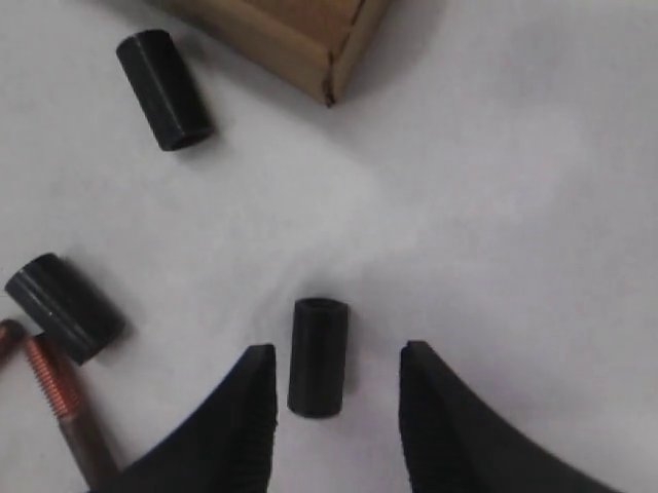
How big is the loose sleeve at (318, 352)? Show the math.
Actual span ≈ 3.8 cm
Endpoints: (314, 418), (322, 298)
Span in pixels = sqrt((322 - 314)^2 + (418 - 298)^2) = 120 px
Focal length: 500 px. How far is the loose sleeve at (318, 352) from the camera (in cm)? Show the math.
Depth = focal length * actual span / span in pixels = 500 * 3.8 / 120 = 15.8 cm
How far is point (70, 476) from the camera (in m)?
0.178
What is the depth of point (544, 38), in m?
0.170
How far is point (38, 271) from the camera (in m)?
0.162
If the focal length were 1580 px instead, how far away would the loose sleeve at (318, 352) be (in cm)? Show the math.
Depth = focal length * actual span / span in pixels = 1580 * 3.8 / 120 = 50.0 cm
